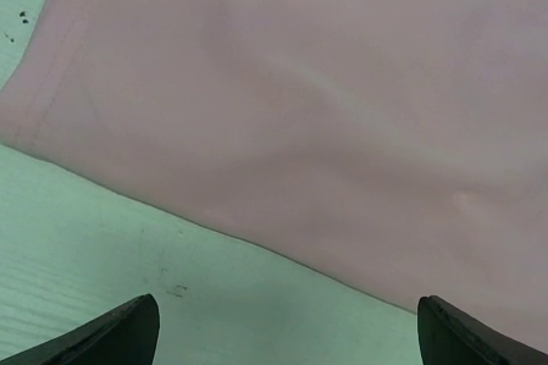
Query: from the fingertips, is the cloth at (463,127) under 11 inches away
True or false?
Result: True
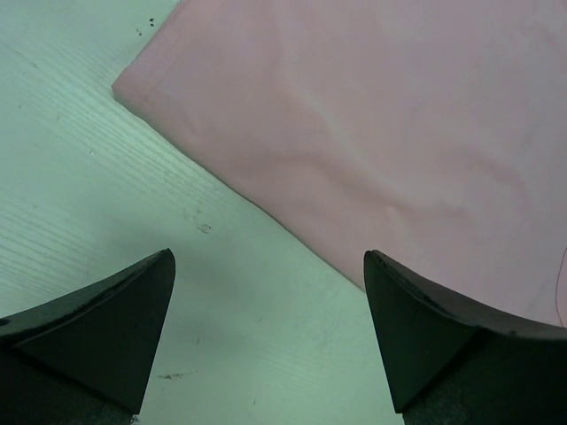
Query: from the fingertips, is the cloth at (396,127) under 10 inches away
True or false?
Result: True
